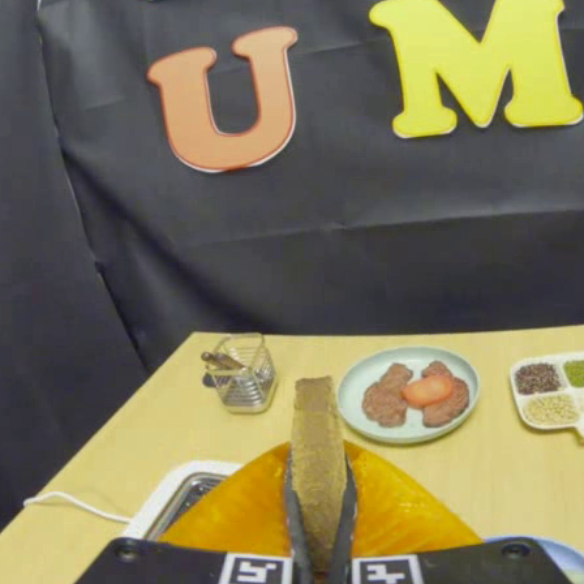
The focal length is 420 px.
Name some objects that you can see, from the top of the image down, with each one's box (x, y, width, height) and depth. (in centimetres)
1. orange foam letter: [147, 26, 150, 147], 73.9 cm
2. wire utensil basket: [203, 334, 73, 79], 55.4 cm
3. plate of meat: [338, 345, 142, 98], 54.3 cm

